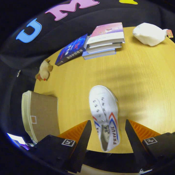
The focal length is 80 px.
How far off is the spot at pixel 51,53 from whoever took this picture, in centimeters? around 78.2 cm
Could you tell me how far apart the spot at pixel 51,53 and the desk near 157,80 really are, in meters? around 0.987 m
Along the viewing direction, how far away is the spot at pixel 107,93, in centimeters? around 23.7 cm
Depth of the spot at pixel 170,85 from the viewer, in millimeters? around 153 mm
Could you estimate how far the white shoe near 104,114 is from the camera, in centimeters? around 21.1 cm
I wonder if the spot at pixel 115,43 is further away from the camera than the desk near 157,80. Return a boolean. true
